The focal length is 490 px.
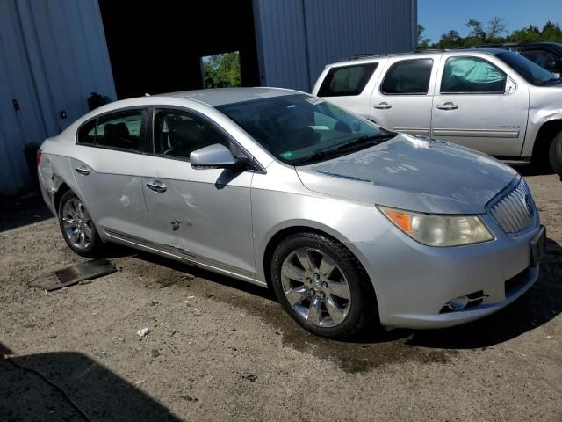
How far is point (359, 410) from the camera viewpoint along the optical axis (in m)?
2.48

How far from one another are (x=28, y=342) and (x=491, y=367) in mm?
3041

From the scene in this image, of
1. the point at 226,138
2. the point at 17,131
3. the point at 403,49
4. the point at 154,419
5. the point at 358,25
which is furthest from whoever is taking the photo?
the point at 403,49

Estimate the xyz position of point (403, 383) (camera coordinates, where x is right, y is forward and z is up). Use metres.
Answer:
(0.67, 2.65, -0.94)

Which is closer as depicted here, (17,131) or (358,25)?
(17,131)

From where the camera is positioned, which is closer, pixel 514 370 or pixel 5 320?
pixel 514 370

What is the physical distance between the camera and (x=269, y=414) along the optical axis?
252 cm

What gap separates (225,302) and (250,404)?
1212 mm

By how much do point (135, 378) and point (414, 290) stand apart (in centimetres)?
172

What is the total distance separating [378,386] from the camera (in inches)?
104

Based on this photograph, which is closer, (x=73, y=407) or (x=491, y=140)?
(x=73, y=407)

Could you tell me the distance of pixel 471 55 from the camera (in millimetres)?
6375

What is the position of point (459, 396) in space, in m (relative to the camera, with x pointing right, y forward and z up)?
(0.92, 2.50, -0.96)

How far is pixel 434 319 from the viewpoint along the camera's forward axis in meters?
2.70

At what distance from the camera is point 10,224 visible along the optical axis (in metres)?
6.51

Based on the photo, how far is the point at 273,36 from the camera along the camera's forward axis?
11.2 m

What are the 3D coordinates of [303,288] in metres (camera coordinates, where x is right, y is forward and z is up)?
(0.14, 3.12, -0.50)

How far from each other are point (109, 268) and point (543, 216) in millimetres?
4302

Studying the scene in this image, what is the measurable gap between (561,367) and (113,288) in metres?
3.34

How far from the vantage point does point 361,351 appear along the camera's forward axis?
2.96m

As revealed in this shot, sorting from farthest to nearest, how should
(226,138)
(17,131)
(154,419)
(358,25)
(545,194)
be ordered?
(358,25) → (17,131) → (545,194) → (226,138) → (154,419)

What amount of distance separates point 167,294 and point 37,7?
21.8ft

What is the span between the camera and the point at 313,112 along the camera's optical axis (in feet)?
13.0
